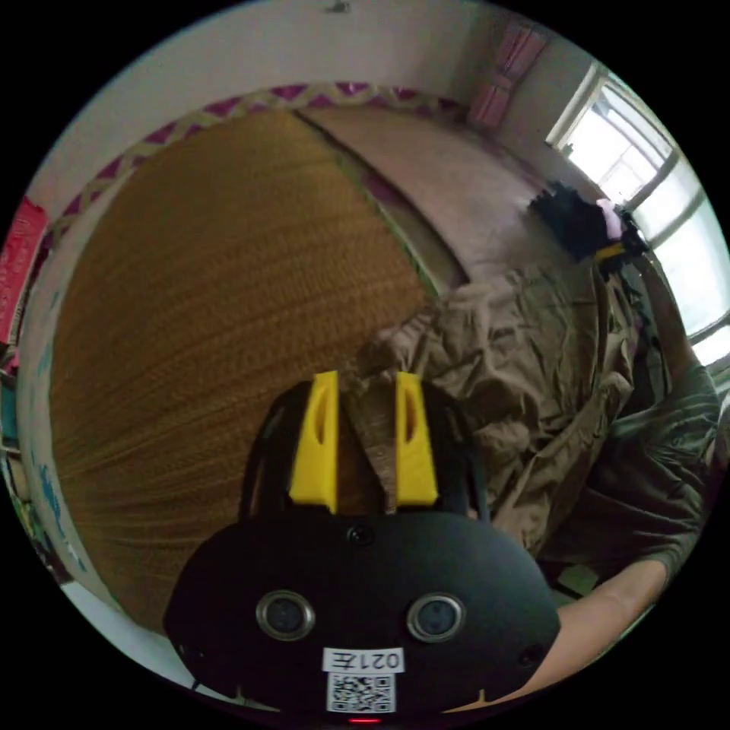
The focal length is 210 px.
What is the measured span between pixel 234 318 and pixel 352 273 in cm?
20.3

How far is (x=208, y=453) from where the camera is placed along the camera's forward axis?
0.240 metres

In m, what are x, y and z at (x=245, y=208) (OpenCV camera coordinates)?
(-0.275, -0.361, 0.342)

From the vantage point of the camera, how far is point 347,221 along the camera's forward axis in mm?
366

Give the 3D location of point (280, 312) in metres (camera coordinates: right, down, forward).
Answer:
(-0.134, -0.090, 0.300)

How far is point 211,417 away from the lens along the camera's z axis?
0.829 feet

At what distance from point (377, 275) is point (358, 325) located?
100 mm

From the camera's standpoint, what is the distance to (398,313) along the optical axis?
31.6 centimetres

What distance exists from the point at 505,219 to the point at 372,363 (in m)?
0.673

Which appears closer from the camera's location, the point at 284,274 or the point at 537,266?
the point at 284,274

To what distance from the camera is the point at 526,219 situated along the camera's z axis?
1.731 feet

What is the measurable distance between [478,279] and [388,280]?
20.2cm

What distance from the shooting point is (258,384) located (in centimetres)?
27.0

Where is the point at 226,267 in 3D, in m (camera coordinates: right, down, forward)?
(-0.256, -0.188, 0.307)

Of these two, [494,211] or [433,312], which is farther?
[494,211]

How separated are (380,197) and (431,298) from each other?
1.067ft

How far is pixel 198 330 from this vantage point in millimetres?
276

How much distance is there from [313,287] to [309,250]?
88 mm

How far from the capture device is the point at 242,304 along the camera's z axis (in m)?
0.296

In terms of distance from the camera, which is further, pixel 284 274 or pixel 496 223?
pixel 496 223

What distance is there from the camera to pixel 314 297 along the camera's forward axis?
0.310 m
